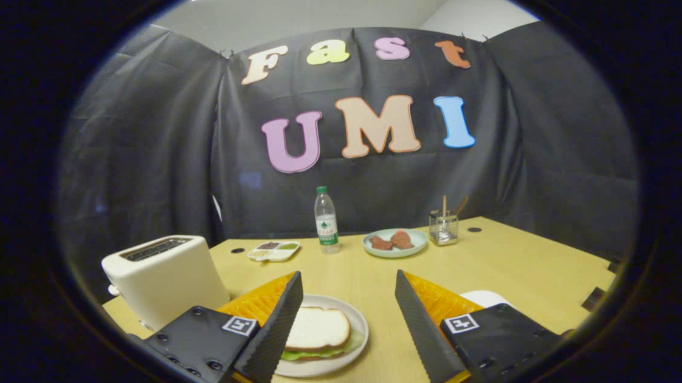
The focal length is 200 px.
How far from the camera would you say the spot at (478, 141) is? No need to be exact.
80 centimetres
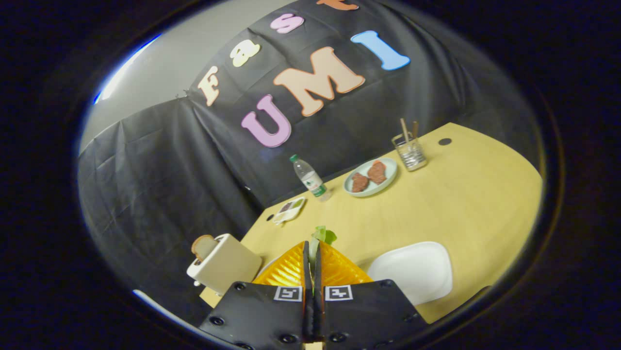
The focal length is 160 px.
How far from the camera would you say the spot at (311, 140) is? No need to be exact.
84 centimetres
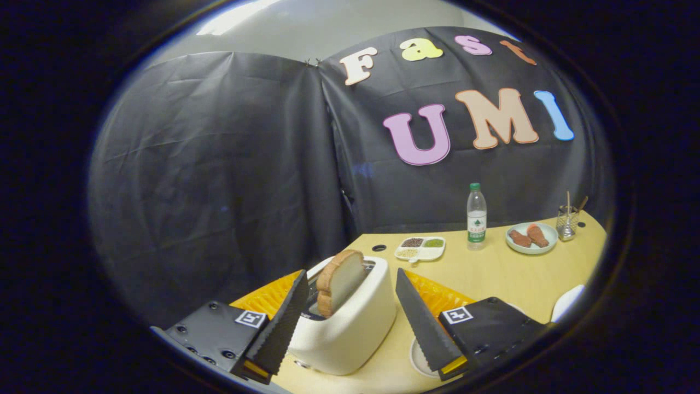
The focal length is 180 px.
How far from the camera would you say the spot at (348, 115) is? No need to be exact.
91 centimetres
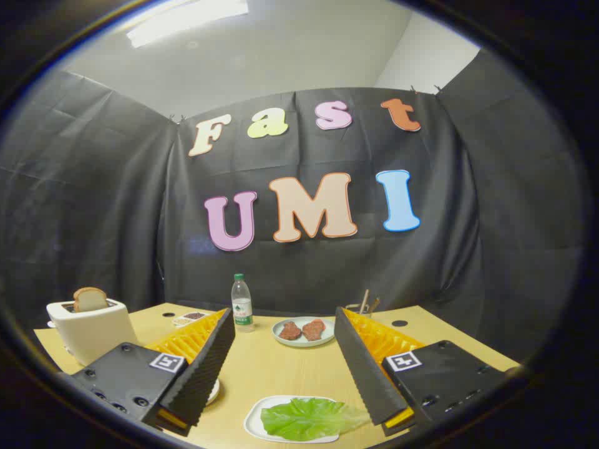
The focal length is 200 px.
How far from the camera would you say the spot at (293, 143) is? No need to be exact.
97 centimetres
